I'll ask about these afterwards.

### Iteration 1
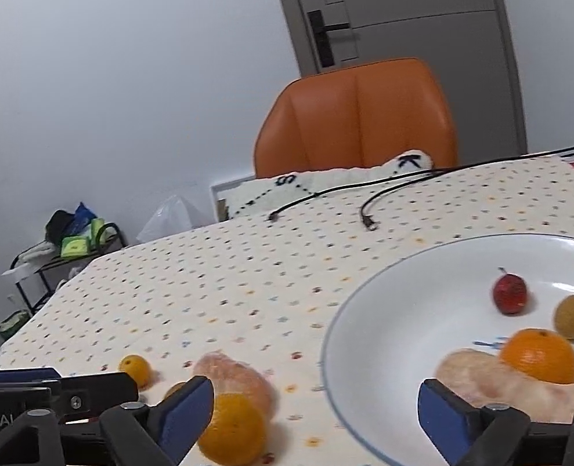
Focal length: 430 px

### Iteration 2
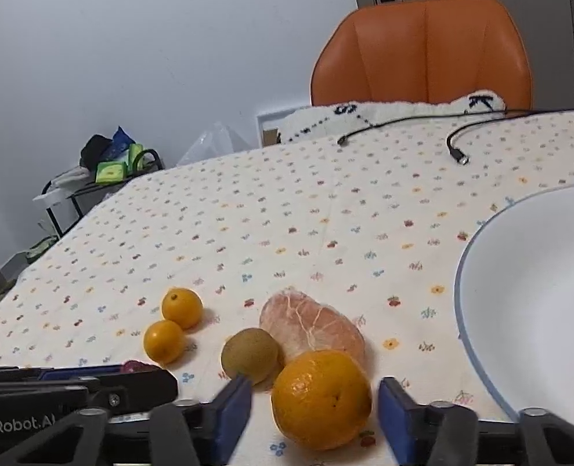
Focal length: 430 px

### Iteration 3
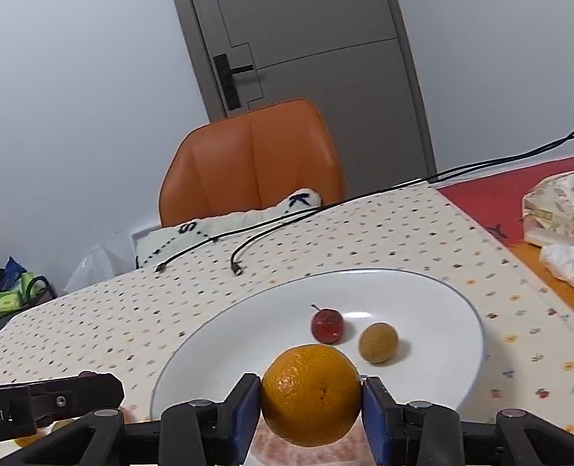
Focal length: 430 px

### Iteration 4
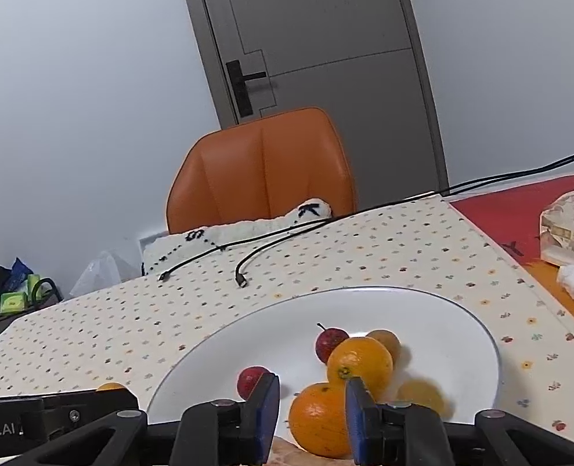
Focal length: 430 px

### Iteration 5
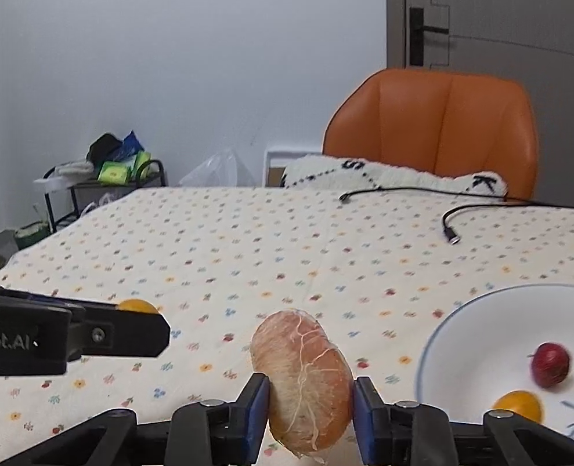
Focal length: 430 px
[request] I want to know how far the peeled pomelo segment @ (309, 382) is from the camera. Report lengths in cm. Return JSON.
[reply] {"result_cm": 12.5}
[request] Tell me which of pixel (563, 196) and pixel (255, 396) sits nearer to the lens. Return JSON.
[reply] {"result": "pixel (255, 396)"}
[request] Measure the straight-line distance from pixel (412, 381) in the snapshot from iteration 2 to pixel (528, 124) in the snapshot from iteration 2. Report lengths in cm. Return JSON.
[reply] {"result_cm": 38.6}
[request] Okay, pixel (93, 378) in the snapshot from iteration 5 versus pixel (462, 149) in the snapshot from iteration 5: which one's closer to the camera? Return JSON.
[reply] {"result": "pixel (93, 378) in the snapshot from iteration 5"}
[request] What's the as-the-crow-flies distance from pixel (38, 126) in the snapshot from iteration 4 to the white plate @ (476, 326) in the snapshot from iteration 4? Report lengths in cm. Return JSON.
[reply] {"result_cm": 200.4}
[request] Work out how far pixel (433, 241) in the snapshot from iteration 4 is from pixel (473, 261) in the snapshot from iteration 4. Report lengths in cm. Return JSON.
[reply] {"result_cm": 7.6}
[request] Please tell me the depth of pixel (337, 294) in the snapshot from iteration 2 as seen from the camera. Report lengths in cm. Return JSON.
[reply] {"result_cm": 24.8}
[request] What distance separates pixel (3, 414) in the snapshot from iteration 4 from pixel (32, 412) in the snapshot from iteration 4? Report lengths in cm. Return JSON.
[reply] {"result_cm": 1.2}
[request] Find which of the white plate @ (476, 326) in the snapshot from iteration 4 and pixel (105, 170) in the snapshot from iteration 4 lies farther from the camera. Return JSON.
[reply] {"result": "pixel (105, 170) in the snapshot from iteration 4"}
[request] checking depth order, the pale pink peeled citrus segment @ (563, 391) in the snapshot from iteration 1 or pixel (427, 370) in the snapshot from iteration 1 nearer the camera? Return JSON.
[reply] {"result": "pale pink peeled citrus segment @ (563, 391) in the snapshot from iteration 1"}
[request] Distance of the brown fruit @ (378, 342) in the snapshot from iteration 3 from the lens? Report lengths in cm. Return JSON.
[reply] {"result_cm": 26.6}
